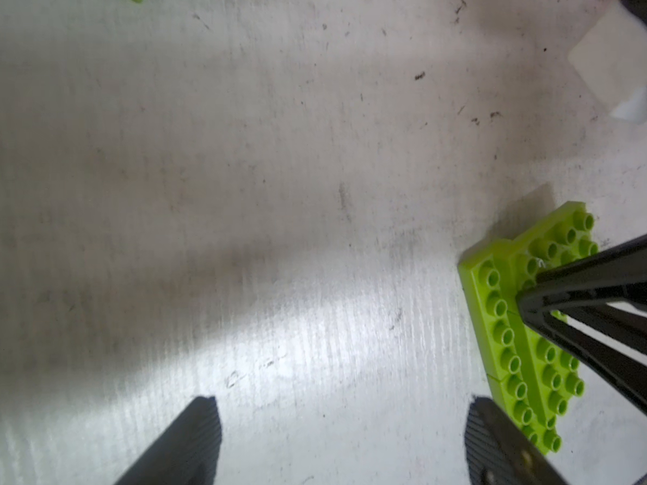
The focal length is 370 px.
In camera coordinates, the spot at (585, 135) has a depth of 20.9 cm.
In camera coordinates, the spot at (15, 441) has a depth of 11.8 cm.
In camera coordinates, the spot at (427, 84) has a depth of 15.8 cm.
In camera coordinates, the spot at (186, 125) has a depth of 12.2 cm.
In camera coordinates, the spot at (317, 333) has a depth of 15.4 cm.
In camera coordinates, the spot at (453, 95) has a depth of 16.5 cm.
